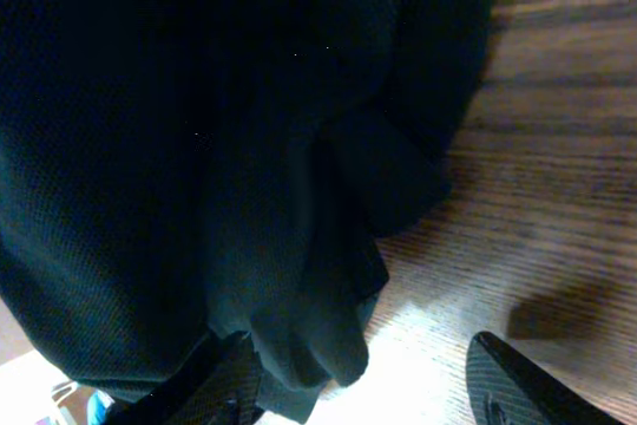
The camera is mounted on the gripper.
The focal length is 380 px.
The black fabric at (179, 228) within 22 millimetres of the fingers' ends? Reply YES or NO. NO
